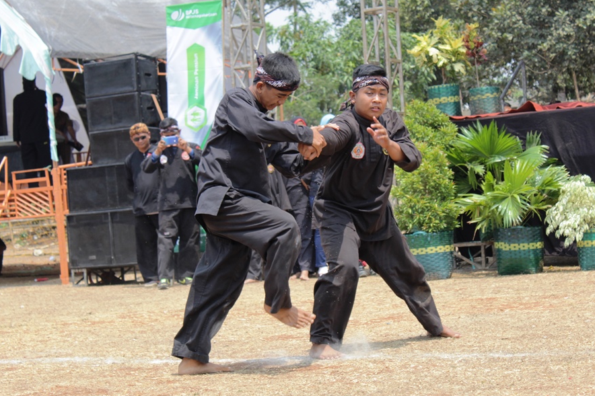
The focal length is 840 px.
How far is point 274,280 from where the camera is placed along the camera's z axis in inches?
193

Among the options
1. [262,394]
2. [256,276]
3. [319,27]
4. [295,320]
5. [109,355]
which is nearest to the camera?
[262,394]

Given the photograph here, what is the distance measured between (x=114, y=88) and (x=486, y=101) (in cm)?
562

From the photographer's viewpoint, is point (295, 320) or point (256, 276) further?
point (256, 276)

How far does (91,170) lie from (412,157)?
848cm

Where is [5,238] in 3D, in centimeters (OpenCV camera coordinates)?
(-832, 115, 2419)

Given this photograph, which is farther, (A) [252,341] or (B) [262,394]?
(A) [252,341]

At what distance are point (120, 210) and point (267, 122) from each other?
826 cm

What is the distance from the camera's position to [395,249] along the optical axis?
5658 millimetres

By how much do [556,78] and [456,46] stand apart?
33.8 feet

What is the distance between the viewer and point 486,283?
9.24 meters

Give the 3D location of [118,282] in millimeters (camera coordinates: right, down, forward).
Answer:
(-2774, 1306, 13136)

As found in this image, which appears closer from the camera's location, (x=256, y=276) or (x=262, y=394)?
(x=262, y=394)

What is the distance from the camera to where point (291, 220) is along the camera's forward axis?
506cm

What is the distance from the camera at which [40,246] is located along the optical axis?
77.0 ft

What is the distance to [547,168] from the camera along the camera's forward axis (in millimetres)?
10081

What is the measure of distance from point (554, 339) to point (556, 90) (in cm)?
1794

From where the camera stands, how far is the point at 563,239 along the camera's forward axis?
10353 mm

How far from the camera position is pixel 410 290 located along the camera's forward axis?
5.70 metres

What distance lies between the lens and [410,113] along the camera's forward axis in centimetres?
1101

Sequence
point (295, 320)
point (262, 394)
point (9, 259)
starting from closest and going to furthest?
point (262, 394) → point (295, 320) → point (9, 259)

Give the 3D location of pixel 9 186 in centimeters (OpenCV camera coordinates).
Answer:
(-471, -19, 1385)

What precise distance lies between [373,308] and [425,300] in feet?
7.43
